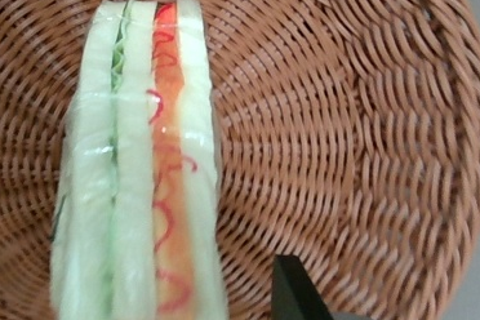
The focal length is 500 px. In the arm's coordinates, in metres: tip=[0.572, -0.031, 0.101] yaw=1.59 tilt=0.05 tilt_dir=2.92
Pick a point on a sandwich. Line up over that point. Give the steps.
Sandwich: at (137, 198)
Going straight down, the gripper lands at: (129, 262)
Gap right in the picture ~ 0.003 m
Gap up in the picture ~ 0.023 m
Picture right, in the arm's axes = (cos(yaw), sin(yaw)) = (cos(1.59), sin(1.59)) = (-0.019, 1.000)
Picture up, in the arm's axes = (-sin(yaw), cos(yaw)) = (-1.000, -0.019)
Move = gap right * picture right + gap up * picture up = 0.003 * (-0.019, 1.000) + 0.023 * (-1.000, -0.019) = (-0.023, 0.003) m
Goal = tip + move = (0.572, -0.031) + (-0.023, 0.003) = (0.549, -0.028) m
Length of the move = sqrt((-0.023)**2 + 0.003**2) = 0.023 m
Lined up before moving (within 0.02 m)? 0.023 >= 0.02, so no
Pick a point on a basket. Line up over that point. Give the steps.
Basket: at (370, 45)
Going straight down, the gripper lands at: (129, 262)
Gap right in the picture ~ 0.108 m
Gap up in the picture ~ 0.069 m
Picture right, in the arm's axes = (cos(yaw), sin(yaw)) = (cos(1.59), sin(1.59)) = (-0.019, 1.000)
Picture up, in the arm's axes = (-sin(yaw), cos(yaw)) = (-1.000, -0.019)
Move = gap right * picture right + gap up * picture up = 0.108 * (-0.019, 1.000) + 0.069 * (-1.000, -0.019) = (-0.071, 0.107) m
Goal = tip + move = (0.572, -0.031) + (-0.071, 0.107) = (0.501, 0.076) m
Length of the move = sqrt((-0.071)**2 + 0.107**2) = 0.128 m
Lined up before moving (within 0.02 m)? 0.128 >= 0.02, so no
